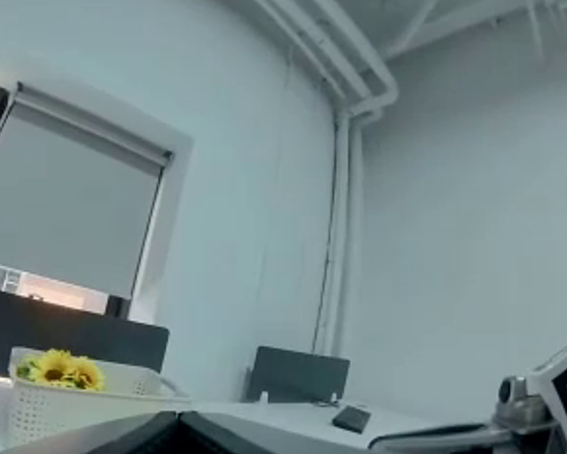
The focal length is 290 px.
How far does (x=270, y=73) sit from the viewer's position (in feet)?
5.70

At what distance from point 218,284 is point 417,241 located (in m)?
1.32

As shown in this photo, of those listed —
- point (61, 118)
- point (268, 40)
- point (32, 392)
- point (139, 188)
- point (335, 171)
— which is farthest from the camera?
point (335, 171)

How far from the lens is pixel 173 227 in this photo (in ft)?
3.42

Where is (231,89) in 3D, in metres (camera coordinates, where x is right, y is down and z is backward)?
(-0.223, -0.693, -1.437)

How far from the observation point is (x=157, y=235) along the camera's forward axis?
3.620 feet

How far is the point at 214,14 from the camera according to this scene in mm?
1466

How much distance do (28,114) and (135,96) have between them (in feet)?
1.39

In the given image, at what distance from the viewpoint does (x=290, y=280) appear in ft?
5.14

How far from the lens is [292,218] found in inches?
64.72

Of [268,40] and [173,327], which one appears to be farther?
[268,40]

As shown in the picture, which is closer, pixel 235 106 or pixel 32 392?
pixel 32 392

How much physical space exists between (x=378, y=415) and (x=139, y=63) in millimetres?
1942

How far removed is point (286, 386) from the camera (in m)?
1.25

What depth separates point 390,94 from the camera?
2.09 metres

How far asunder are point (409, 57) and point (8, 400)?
3176 millimetres

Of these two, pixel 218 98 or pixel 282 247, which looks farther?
pixel 282 247

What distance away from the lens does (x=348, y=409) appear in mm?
1291

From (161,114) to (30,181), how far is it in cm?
56.9

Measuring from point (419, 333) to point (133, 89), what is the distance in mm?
1875

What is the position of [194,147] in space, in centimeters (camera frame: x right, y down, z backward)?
(-34.9, -33.6, -118.3)

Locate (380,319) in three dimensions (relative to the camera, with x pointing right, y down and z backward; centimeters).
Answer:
(61.0, 54.4, -182.7)

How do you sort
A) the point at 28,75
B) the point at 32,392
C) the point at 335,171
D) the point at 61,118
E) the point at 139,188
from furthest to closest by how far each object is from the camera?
the point at 335,171 > the point at 139,188 > the point at 61,118 > the point at 28,75 > the point at 32,392
